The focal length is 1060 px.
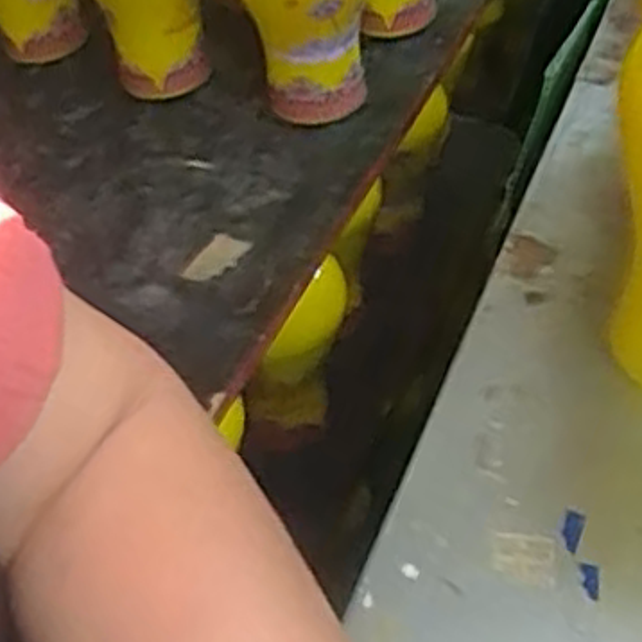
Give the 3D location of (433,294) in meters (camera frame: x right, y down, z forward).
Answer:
(0.097, -0.023, 0.929)

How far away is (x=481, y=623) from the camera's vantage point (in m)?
0.401

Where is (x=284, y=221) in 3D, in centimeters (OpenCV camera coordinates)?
(-2.4, -6.4, 68.4)

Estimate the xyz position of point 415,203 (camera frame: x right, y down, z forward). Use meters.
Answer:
(0.082, -0.103, 0.933)

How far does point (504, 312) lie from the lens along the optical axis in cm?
51.3

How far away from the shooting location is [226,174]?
2.336 ft

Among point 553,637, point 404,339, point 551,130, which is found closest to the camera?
point 553,637

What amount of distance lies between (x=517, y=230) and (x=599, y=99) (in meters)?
0.121

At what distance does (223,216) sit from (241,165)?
0.172ft

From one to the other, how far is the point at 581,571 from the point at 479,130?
77.3 cm

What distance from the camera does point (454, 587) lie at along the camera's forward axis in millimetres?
413

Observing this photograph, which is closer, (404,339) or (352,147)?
(352,147)

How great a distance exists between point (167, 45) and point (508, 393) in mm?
389

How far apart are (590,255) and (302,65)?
0.257m

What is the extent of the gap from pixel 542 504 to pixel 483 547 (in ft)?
0.105

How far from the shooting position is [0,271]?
30.0cm

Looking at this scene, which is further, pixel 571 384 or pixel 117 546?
pixel 571 384

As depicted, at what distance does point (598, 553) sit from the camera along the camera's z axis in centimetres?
42.7

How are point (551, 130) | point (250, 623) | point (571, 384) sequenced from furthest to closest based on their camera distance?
point (551, 130), point (571, 384), point (250, 623)

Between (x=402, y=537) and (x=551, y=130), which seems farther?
(x=551, y=130)

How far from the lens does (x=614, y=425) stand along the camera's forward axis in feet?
1.529

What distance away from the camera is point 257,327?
60.5cm

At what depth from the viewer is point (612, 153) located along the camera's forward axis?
59.0 centimetres
